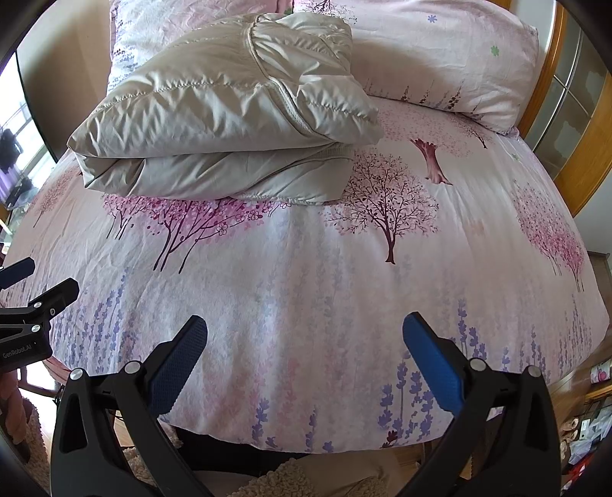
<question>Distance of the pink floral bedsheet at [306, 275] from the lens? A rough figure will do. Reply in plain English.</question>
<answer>18 cm, roughly.</answer>
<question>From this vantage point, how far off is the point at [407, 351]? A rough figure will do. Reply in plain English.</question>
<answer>The camera is 15 cm from the point at [407, 351].</answer>
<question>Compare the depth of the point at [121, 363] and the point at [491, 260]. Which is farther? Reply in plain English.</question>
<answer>The point at [491, 260] is the farther one.</answer>
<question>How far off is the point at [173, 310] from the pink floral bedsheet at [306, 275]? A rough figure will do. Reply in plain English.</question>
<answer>11 cm or so.</answer>
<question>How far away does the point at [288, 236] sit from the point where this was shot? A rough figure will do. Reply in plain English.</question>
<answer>Estimated at 20 cm.</answer>
